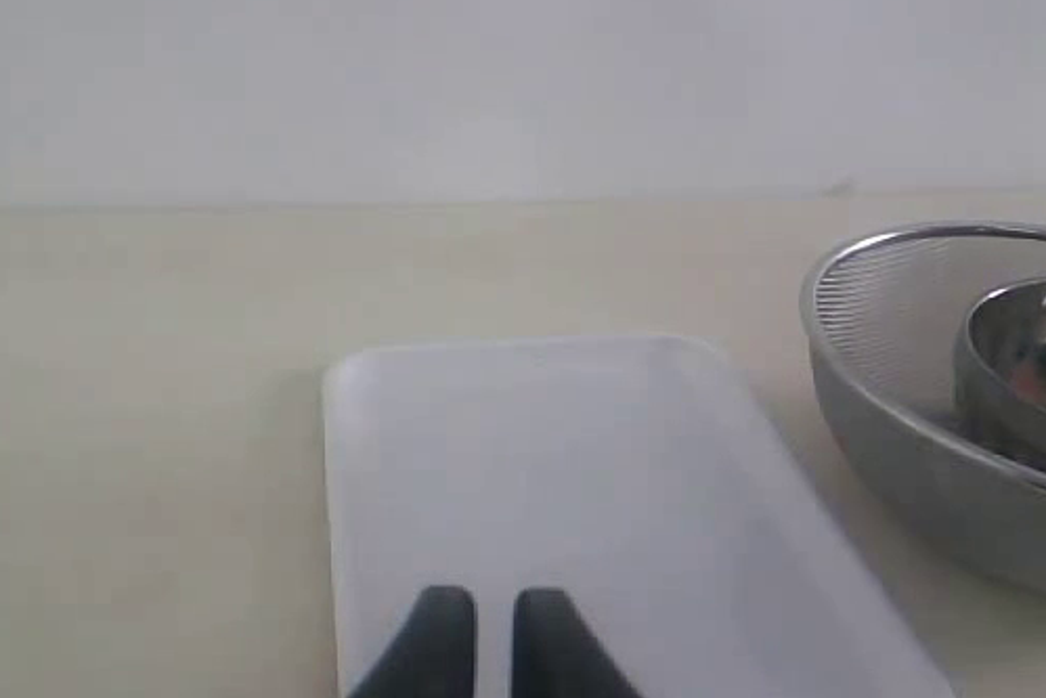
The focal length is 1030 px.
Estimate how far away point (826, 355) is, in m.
0.369
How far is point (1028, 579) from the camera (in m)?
0.352
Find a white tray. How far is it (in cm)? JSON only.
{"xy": [577, 491], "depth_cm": 42.7}
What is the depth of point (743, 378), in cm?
50.5
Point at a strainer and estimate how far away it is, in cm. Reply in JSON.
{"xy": [894, 447], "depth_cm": 35.5}
